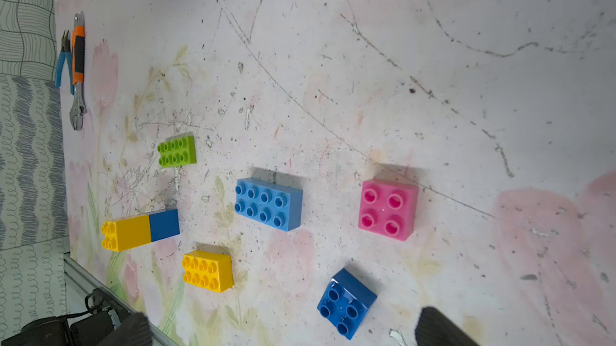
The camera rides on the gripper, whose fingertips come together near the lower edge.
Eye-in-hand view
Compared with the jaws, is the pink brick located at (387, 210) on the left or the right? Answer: right
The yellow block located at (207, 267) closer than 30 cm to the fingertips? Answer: yes
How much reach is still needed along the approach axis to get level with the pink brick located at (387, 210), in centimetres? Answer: about 9 cm
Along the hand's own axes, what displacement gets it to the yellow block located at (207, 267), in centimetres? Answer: left: 8 cm / down: 14 cm / forward: 17 cm
